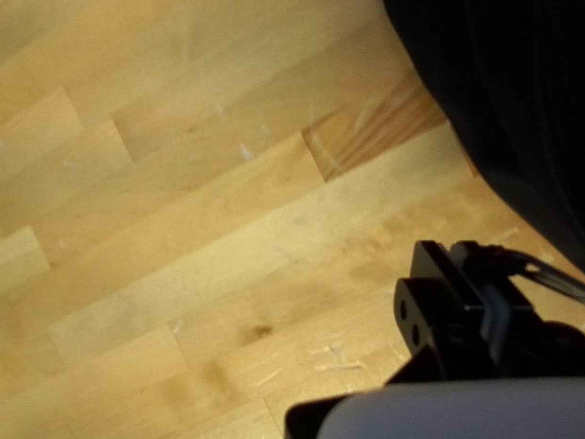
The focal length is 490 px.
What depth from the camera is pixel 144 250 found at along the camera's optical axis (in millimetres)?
259

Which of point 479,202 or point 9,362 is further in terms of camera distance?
point 9,362

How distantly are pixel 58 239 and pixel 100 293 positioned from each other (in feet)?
0.127

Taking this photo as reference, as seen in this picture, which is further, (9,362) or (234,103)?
(9,362)

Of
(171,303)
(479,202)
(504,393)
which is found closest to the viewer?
(504,393)

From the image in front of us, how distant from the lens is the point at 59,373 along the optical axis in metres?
0.273

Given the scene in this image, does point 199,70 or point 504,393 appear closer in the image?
point 504,393

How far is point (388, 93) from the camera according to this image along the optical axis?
9.19 inches

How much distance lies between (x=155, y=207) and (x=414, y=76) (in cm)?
14.2

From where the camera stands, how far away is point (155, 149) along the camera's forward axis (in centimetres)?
25.3

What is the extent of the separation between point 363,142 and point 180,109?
9.4 cm

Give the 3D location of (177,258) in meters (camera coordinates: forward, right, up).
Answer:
(0.256, -0.061, -0.021)

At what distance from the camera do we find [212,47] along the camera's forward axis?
0.245 meters

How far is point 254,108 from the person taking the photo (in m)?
0.244

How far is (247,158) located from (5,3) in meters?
0.160

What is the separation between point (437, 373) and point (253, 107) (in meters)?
0.171

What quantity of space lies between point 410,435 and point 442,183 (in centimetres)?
17.4

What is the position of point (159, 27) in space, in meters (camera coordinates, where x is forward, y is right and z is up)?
(0.248, -0.067, 0.097)

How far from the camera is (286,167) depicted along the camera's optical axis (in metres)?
0.243

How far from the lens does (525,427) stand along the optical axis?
0.075 meters

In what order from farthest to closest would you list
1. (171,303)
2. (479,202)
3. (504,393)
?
(171,303) → (479,202) → (504,393)

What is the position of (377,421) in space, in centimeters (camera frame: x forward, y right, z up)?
(7.5, 1.3, -3.1)

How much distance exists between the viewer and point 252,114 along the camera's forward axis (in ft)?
0.800
